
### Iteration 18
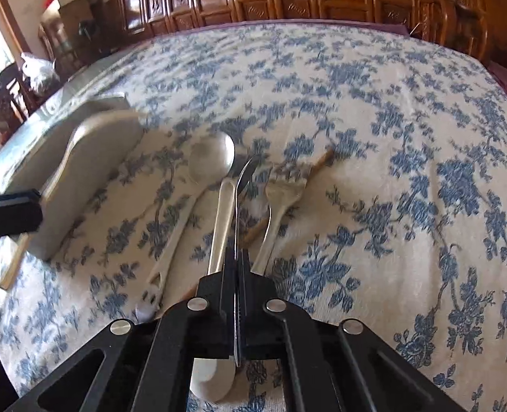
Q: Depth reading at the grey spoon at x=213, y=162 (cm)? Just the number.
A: 20.5
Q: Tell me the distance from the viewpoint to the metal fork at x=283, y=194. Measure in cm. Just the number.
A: 17.6
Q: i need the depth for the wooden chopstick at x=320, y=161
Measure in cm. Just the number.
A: 19.3

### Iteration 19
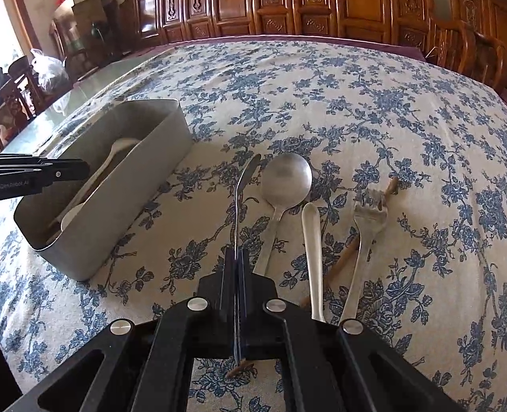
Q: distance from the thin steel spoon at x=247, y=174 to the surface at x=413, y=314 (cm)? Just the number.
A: 18.4
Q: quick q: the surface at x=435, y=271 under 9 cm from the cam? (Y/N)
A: N

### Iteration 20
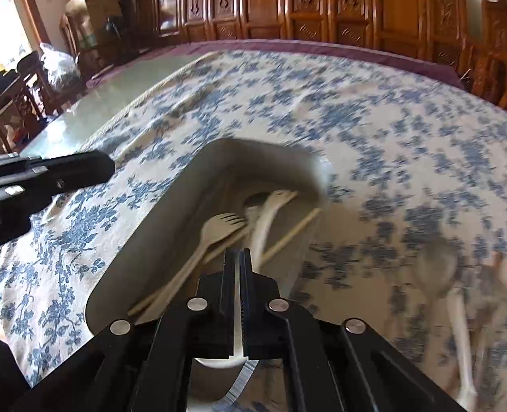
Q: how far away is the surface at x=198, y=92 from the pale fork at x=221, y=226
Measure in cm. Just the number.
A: 32.9
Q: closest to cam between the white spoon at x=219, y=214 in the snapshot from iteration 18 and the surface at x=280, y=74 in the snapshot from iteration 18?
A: white spoon at x=219, y=214 in the snapshot from iteration 18
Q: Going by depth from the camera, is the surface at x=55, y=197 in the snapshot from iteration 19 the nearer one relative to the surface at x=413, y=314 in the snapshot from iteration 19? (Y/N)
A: N
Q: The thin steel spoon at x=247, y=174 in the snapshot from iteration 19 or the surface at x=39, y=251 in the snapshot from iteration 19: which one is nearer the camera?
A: surface at x=39, y=251 in the snapshot from iteration 19
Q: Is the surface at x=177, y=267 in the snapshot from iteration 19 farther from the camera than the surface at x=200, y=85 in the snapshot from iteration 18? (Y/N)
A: N
